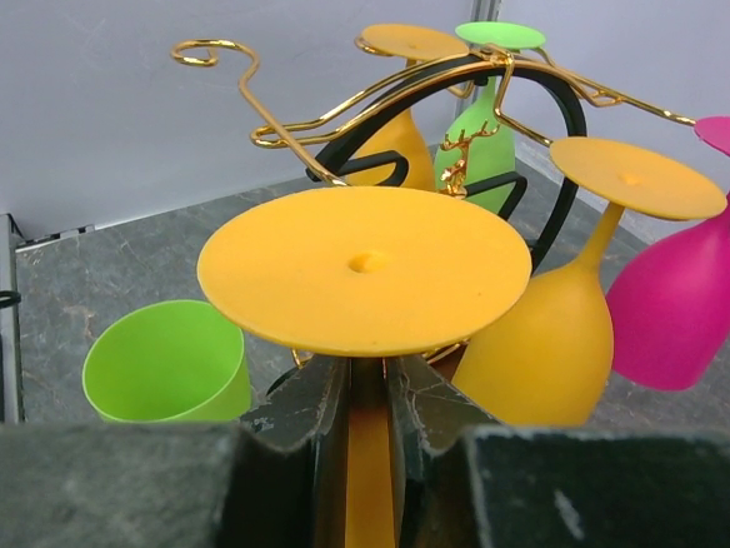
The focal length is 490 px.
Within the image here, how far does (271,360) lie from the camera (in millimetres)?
467

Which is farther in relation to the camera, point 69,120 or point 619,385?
point 69,120

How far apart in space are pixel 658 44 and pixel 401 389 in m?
0.637

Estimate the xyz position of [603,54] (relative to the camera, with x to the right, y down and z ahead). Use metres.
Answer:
(0.307, -0.283, 0.622)

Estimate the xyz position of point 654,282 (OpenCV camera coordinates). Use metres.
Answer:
(0.191, 0.005, 0.317)

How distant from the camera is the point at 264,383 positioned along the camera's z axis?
447 mm

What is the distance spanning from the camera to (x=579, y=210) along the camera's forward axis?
26.57 inches

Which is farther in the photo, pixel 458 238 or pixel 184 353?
pixel 184 353

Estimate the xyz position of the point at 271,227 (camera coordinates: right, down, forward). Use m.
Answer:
(-0.023, -0.012, 0.123)

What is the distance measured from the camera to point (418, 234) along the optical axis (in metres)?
0.119

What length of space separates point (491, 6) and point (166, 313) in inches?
28.32

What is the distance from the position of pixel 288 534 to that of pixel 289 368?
0.415 metres

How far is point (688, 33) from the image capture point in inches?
20.59

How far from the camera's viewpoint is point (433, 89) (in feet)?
0.797

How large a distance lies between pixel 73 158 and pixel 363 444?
25.85 inches

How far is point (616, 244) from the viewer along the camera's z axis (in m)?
0.621

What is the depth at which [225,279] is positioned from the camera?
0.103 meters

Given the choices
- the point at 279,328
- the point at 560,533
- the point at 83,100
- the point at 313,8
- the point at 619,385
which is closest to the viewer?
the point at 560,533

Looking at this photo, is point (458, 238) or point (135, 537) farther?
point (458, 238)

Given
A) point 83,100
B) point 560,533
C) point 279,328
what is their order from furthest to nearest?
point 83,100, point 279,328, point 560,533

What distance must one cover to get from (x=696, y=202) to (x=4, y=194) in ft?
2.363

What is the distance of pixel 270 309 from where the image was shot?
0.095 m

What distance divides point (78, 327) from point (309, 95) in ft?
1.470
